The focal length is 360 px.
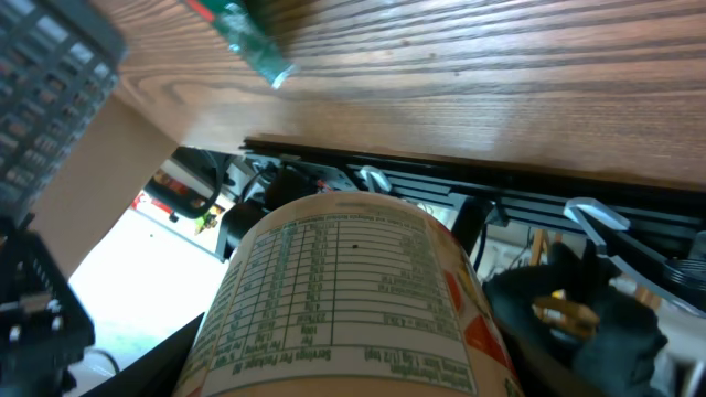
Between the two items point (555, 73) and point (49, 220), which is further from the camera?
point (49, 220)

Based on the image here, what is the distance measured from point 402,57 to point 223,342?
0.756ft

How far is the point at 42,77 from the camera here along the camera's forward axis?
0.405m

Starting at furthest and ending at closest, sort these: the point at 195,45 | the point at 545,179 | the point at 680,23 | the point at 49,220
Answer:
the point at 49,220 → the point at 195,45 → the point at 545,179 → the point at 680,23

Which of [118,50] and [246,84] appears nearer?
[246,84]

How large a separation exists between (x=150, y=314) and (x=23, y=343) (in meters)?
2.591

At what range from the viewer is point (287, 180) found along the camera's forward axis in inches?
18.33

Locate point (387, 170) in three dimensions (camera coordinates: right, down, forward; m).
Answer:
(0.040, -0.028, 0.378)

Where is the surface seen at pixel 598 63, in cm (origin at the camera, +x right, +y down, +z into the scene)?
(12.7, -6.8, 18.1)

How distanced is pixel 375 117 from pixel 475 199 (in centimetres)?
11.7

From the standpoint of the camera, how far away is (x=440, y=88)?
0.255 metres

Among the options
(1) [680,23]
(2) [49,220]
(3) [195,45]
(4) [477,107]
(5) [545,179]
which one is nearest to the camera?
(1) [680,23]

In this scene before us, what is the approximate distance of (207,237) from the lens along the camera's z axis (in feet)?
8.614

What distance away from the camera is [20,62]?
15.33 inches

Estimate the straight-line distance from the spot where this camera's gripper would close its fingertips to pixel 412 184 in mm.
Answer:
290

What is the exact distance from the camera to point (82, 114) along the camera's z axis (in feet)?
1.469

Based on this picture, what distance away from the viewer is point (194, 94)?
1.725 ft

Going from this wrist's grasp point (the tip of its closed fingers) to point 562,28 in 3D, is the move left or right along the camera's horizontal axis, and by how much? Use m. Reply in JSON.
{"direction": "right", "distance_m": 0.105}

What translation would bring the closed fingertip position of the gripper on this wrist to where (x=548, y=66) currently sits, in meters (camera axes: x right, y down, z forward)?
(0.111, -0.107, 0.102)

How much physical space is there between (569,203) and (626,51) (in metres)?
0.117

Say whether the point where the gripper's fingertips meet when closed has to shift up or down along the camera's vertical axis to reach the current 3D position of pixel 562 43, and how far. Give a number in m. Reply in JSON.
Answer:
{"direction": "up", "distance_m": 0.113}

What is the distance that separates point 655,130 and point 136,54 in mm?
585

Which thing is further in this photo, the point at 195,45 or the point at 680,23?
the point at 195,45

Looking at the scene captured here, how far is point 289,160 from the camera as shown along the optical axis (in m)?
0.484

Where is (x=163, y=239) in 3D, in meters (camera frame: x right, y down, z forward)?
(-1.272, 0.291, 2.437)

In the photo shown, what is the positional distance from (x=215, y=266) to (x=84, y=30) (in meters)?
2.468

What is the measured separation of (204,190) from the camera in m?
1.971
